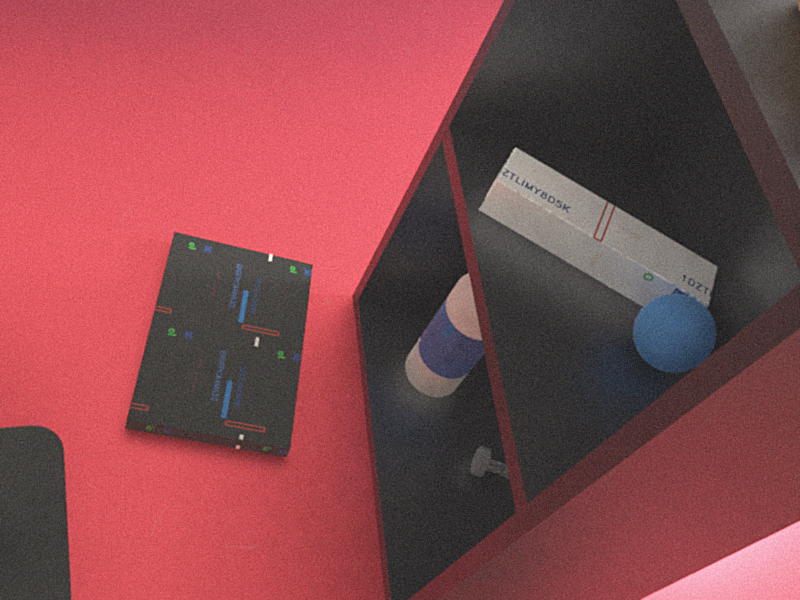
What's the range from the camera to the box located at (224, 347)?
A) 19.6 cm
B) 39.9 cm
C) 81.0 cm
C
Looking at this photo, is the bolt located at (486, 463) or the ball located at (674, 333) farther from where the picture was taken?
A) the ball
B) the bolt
B
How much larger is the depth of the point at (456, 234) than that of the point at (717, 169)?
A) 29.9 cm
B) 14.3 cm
B
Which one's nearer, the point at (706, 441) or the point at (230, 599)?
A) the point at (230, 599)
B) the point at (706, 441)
B
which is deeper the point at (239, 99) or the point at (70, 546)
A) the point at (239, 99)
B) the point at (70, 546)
A
